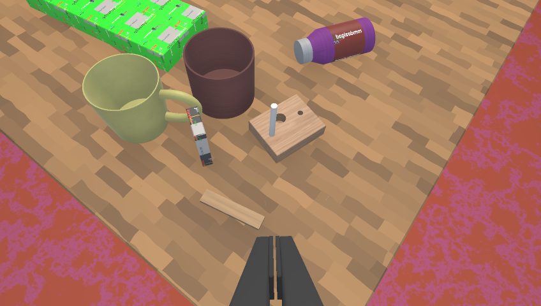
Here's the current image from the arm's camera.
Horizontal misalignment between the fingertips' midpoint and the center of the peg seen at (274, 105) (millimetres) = 173 mm
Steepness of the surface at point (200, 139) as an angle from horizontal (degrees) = 90°
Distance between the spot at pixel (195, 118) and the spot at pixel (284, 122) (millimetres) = 105 mm
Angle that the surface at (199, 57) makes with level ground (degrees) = 90°
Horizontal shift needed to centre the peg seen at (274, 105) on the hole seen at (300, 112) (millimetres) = 44 mm
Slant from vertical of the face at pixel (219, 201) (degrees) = 90°
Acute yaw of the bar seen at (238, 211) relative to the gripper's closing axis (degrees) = 27°
